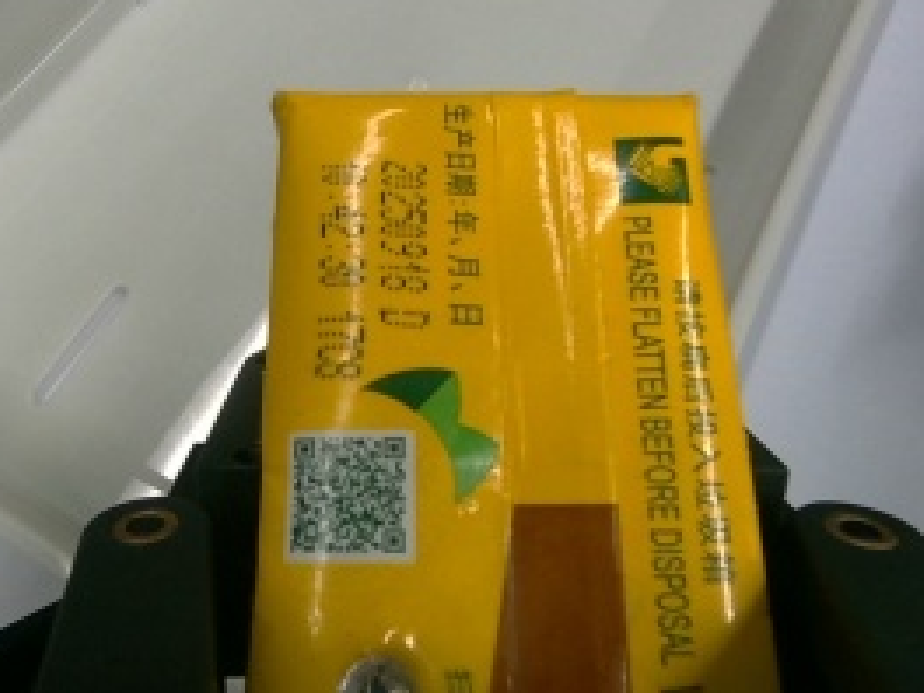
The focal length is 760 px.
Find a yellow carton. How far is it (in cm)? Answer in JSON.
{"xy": [516, 607], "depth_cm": 6.8}
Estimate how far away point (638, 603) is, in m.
0.068
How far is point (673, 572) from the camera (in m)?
0.069
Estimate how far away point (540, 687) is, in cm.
6.6
